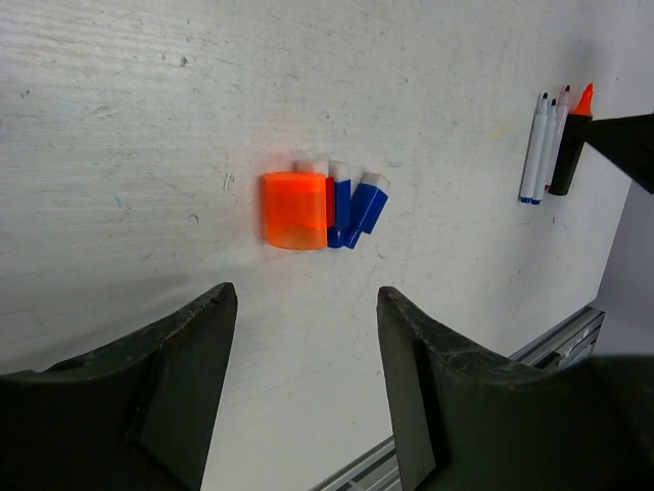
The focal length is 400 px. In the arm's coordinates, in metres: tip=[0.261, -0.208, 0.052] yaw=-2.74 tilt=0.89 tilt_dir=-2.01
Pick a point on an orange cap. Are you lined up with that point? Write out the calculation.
Orange cap: at (296, 199)
Where the gripper would land if lowered straight down: (246, 264)
Error right in the picture: about 0.015 m
Error up in the picture: about 0.030 m
Picture right, in the arm's axes = (cos(yaw), sin(yaw)) = (cos(-2.74), sin(-2.74)) = (-0.920, -0.391)
Picture up, in the arm's axes = (-sin(yaw), cos(yaw)) = (0.391, -0.920)
Move = error right * picture right + error up * picture up = 0.015 * (-0.920, -0.391) + 0.030 * (0.391, -0.920) = (-0.002, -0.033) m
Goal = tip + move = (0.261, -0.208) + (-0.002, -0.033) = (0.259, -0.241) m
Distance to move = sqrt((-0.002)^2 + (-0.033)^2) = 0.033 m
Lined up (within 0.02 m)? 0.033 >= 0.02, so no
